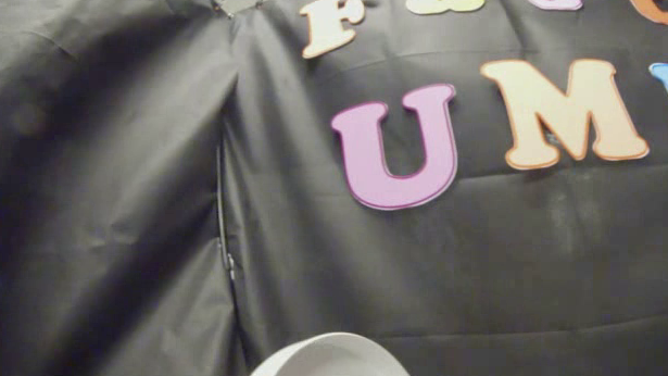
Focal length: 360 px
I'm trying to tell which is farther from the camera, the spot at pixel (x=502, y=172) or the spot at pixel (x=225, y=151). the spot at pixel (x=225, y=151)
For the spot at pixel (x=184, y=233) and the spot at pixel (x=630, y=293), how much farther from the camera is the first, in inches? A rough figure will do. about 9 inches
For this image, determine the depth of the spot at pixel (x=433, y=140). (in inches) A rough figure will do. about 29 inches
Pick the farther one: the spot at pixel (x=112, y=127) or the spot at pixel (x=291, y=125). the spot at pixel (x=291, y=125)
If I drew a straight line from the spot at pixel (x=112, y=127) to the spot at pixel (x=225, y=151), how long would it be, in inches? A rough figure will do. about 13 inches
